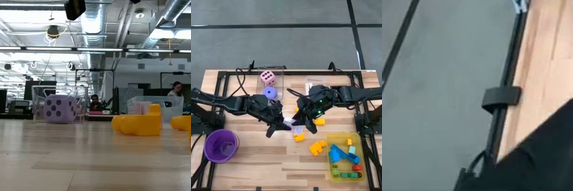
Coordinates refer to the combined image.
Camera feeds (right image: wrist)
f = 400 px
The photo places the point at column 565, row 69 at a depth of 0.52 m.
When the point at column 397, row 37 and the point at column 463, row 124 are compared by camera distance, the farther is the point at column 397, row 37.
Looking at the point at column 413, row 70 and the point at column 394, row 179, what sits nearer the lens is the point at column 394, row 179.
